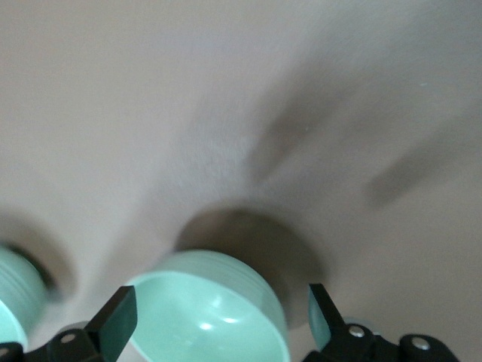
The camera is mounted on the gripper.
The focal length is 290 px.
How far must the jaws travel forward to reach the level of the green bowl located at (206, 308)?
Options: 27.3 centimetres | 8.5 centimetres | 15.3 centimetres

8.5 centimetres

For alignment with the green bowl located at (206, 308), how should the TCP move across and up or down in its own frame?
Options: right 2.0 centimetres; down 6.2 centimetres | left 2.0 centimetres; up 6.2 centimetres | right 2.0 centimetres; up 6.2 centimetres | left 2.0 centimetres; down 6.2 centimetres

left 2.0 centimetres; down 6.2 centimetres

